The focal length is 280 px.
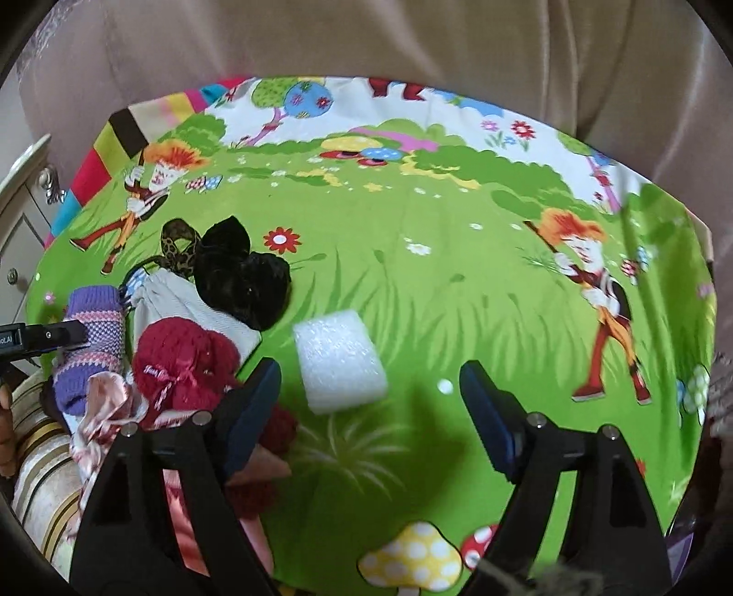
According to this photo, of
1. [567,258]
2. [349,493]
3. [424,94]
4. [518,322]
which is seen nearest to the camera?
[349,493]

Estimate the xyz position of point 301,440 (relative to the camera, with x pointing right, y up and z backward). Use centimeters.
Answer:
(-4.3, -9.5, -15.1)

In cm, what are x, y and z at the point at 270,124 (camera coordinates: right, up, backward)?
(-18.4, 29.8, -43.7)

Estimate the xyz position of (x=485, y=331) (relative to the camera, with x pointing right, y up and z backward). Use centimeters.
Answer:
(8.8, -3.4, -20.1)

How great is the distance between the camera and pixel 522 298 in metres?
0.220

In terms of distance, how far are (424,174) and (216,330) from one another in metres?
0.289

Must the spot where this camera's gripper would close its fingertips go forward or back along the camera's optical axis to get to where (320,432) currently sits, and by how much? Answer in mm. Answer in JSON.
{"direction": "forward", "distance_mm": 26}

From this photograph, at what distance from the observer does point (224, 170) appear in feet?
1.111

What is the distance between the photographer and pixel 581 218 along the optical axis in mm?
299

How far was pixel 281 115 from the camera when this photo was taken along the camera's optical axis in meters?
0.446

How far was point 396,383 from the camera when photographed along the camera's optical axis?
0.580ft

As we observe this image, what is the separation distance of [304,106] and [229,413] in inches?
21.12

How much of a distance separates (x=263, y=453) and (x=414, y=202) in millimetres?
266

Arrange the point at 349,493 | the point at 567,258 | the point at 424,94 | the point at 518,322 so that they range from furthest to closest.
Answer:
the point at 424,94 > the point at 567,258 > the point at 518,322 > the point at 349,493

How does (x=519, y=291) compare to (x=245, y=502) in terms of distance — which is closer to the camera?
(x=245, y=502)

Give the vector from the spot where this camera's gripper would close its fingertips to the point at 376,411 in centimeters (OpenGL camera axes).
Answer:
(0.3, -4.2, -3.6)

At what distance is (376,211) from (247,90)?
45.2 centimetres

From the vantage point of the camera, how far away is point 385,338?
196 mm

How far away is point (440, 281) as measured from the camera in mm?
227

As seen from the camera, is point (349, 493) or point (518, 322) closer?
point (349, 493)

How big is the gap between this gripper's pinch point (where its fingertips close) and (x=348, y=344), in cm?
3.6

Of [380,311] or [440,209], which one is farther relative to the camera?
[440,209]

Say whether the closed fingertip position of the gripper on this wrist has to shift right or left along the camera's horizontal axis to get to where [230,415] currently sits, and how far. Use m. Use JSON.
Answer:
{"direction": "left", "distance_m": 0.045}

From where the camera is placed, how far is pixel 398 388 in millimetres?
175

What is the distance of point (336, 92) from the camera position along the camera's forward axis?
425 millimetres

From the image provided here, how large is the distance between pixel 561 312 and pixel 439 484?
0.179m

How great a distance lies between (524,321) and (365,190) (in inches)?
8.34
